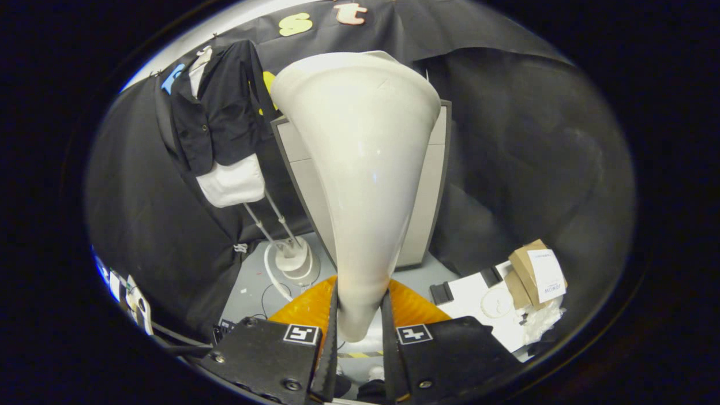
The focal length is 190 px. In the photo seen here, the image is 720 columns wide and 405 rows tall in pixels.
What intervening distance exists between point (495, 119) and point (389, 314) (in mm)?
358

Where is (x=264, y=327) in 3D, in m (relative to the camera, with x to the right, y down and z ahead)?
(-0.042, 0.063, 0.054)

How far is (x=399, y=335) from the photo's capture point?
57 mm

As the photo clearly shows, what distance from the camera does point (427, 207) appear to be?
24.7 centimetres

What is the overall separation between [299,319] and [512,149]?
0.374 m

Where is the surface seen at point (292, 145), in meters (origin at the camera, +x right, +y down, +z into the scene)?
(-0.070, -0.068, 0.175)

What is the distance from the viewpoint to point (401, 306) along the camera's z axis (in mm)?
89

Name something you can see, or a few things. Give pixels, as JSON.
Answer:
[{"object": "stand", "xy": [291, 255]}]

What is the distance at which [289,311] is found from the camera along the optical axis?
8.0 cm

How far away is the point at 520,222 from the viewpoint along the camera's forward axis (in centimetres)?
26.1

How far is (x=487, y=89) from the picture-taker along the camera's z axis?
0.670ft

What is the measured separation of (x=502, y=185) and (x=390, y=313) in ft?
1.106

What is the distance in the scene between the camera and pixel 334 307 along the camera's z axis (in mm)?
90

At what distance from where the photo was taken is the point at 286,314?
0.077 metres

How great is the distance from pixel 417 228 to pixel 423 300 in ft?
0.612
